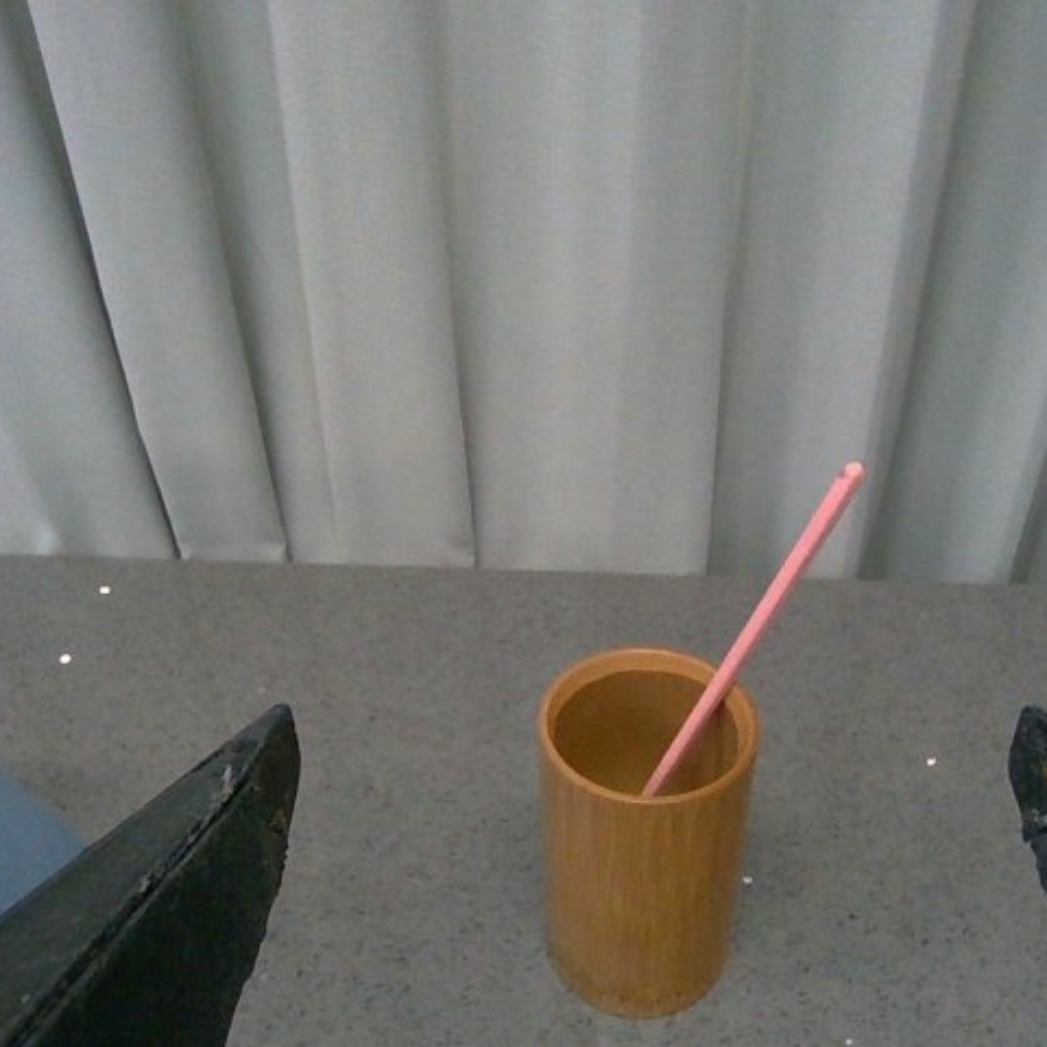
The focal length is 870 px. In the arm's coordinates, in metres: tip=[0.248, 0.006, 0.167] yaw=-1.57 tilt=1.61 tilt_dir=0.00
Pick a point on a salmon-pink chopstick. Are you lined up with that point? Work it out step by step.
Salmon-pink chopstick: at (853, 474)
Spot straight below the gripper: below the image
Error right in the image ≈ 0.088 m
Error up in the image ≈ 0.194 m
Image right, in the arm's axes = (cos(yaw), sin(yaw)) = (cos(-1.57), sin(-1.57)) = (0.001, -1.000)
Image up, in the arm's axes = (-sin(yaw), cos(yaw)) = (1.000, 0.001)
Move = error right × image right + error up × image up = 0.088 × (0.001, -1.000) + 0.194 × (1.000, 0.001) = (0.194, -0.088) m
Goal = tip + move = (0.248, 0.006) + (0.194, -0.088) = (0.442, -0.082) m
Distance to move = √(0.194² + (-0.088)²) = 0.213 m
Lined up (within 0.02 m)? 0.213 ≥ 0.02, so no
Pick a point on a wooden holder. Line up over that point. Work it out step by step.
Wooden holder: at (640, 871)
Spot straight below the gripper: below the image
Error right in the image ≈ 0.012 m
Error up in the image ≈ 0.132 m
Image right, in the arm's axes = (cos(yaw), sin(yaw)) = (cos(-1.57), sin(-1.57)) = (0.001, -1.000)
Image up, in the arm's axes = (-sin(yaw), cos(yaw)) = (1.000, 0.001)
Move = error right × image right + error up × image up = 0.012 × (0.001, -1.000) + 0.132 × (1.000, 0.001) = (0.132, -0.012) m
Goal = tip + move = (0.248, 0.006) + (0.132, -0.012) = (0.380, -0.006) m
Distance to move = √(0.132² + (-0.012)²) = 0.133 m
Already lined up (within 0.02 m)? 0.133 ≥ 0.02, so no
